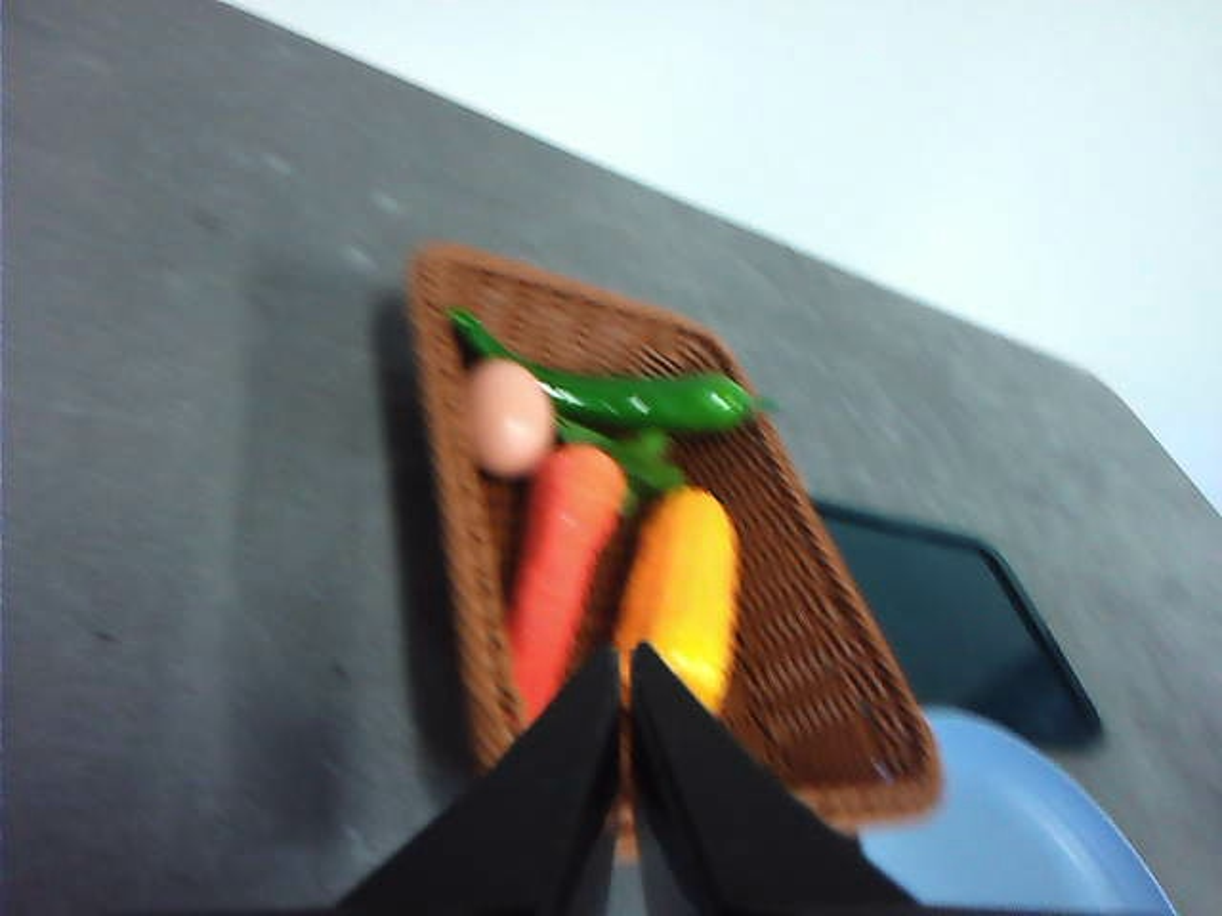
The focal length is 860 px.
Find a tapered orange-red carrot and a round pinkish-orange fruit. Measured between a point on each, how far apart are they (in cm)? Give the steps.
Tapered orange-red carrot: pixel (560, 565), depth ≈ 34.7 cm
Round pinkish-orange fruit: pixel (508, 416), depth ≈ 38.6 cm
Difference in the image plane ≈ 6.7 cm
Depth difference = 38.6 - 34.7 = 3.9 cm
Distance = √(difference in the image plane² + depth difference²) = √(6.7² + 3.9²) = 7.8 cm
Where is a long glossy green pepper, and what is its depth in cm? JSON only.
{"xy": [631, 395], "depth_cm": 45.5}
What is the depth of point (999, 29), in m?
0.76
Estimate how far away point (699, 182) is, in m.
0.81
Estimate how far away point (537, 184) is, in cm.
68.5
